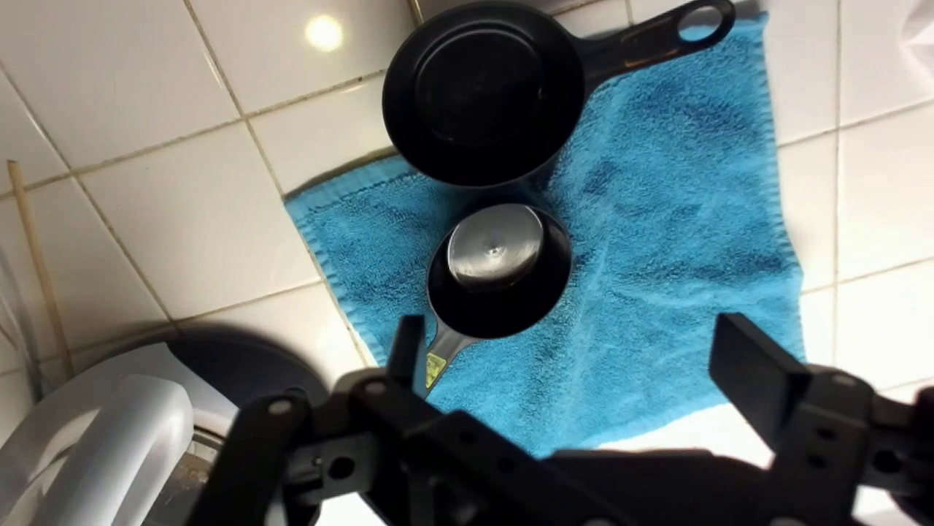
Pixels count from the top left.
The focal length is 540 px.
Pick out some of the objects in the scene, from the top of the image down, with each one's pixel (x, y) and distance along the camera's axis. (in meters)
- small black pan: [480, 94]; 0.296 m
- blue towel: [665, 188]; 0.331 m
- small black pan: [504, 267]; 0.347 m
- thin wooden stick: [43, 276]; 0.355 m

